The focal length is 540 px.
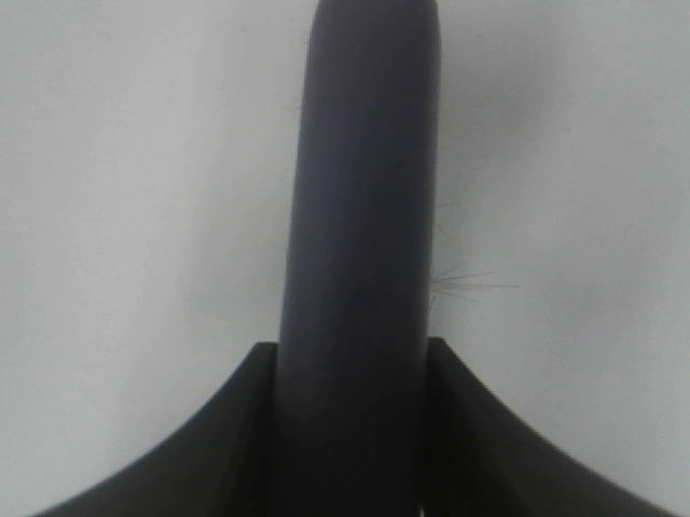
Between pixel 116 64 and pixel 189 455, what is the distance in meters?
0.163

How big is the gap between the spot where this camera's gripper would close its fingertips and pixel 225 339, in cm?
10.0

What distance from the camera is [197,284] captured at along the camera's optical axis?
206 millimetres

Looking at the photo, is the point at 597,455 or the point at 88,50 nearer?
the point at 88,50

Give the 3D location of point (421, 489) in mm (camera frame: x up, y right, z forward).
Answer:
(-42, 13, 91)

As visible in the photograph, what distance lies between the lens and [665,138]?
0.707 ft

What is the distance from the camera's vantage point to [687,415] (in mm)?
237

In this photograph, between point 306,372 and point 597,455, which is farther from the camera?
point 597,455

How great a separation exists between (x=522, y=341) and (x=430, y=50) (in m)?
0.149

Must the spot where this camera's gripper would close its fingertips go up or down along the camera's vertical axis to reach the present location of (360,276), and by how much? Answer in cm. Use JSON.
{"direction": "up", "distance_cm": 2.5}

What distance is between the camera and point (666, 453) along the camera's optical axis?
23.8cm

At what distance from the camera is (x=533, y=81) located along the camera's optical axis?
0.207 meters

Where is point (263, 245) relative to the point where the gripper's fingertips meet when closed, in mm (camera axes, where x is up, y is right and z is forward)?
(29, -32, 87)

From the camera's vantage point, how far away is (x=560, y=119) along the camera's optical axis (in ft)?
0.688

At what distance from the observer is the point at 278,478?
0.084 metres

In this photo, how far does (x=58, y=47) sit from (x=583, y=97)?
0.635ft

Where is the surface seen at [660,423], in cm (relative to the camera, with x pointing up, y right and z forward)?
(-8.0, 13.7, 23.6)

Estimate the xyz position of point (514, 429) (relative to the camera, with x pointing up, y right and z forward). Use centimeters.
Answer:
(-2.9, 2.6, 8.2)

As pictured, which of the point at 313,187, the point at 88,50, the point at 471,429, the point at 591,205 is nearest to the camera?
the point at 471,429

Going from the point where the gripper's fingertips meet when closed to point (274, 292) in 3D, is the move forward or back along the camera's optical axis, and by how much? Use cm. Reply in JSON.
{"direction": "forward", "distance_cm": 8.9}

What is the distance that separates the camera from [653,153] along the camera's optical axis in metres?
0.216

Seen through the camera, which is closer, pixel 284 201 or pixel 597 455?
pixel 284 201

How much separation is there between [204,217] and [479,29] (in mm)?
125

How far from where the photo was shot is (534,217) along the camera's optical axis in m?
0.217

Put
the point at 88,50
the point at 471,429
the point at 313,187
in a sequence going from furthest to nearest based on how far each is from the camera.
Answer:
the point at 88,50
the point at 313,187
the point at 471,429

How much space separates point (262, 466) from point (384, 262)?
0.043m

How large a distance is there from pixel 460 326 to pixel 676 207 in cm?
10.2
